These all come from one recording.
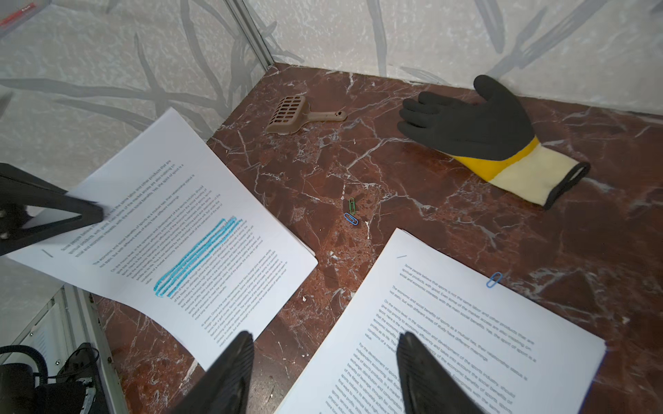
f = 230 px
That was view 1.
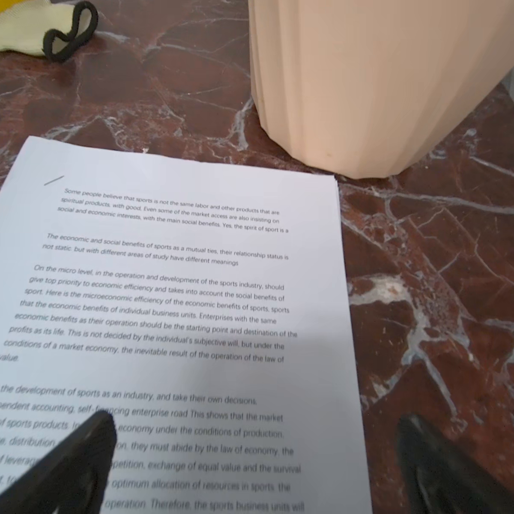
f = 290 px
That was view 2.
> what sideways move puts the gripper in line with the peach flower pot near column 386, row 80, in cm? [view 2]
6.5 cm to the right
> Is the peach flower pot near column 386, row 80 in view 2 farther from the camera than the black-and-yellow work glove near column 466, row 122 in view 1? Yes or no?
no
